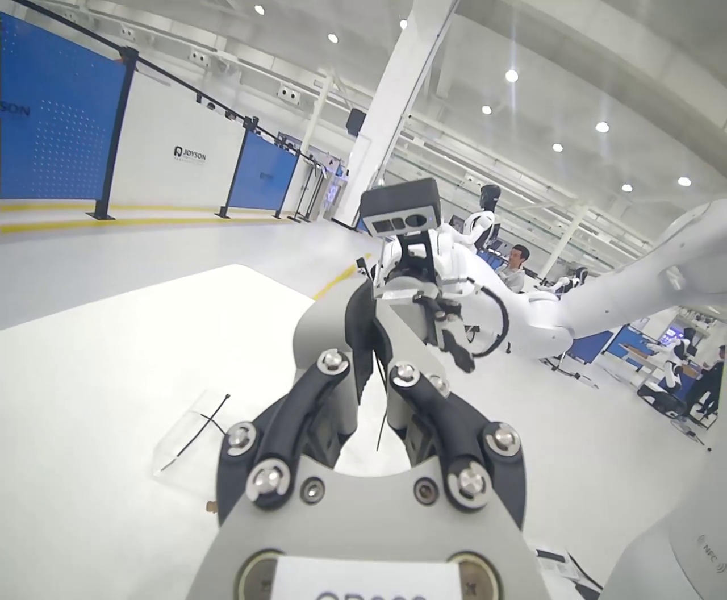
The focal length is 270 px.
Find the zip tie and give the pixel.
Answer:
(380, 433)

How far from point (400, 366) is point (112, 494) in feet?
1.048

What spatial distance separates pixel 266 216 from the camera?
4.139m

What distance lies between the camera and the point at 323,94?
14.391 feet

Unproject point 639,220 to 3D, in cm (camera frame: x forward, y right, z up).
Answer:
(462.6, 495.4, 146.3)

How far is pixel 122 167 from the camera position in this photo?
1.980m

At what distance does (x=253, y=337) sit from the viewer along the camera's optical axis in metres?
0.521

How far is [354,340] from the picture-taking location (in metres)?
0.107

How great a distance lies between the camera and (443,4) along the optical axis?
3.085m

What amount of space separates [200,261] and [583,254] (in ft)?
20.241

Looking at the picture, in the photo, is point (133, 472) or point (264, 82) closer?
point (133, 472)

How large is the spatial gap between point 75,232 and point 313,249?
2.372 meters

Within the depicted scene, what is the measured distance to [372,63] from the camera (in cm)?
422.7

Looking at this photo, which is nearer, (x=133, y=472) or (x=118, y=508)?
(x=118, y=508)

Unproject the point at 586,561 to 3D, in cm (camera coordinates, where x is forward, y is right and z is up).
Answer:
(111.5, 101.9, -121.7)

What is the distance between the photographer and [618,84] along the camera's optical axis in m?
3.292

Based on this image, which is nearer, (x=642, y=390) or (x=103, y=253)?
(x=103, y=253)

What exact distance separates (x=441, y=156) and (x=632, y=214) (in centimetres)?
368.1
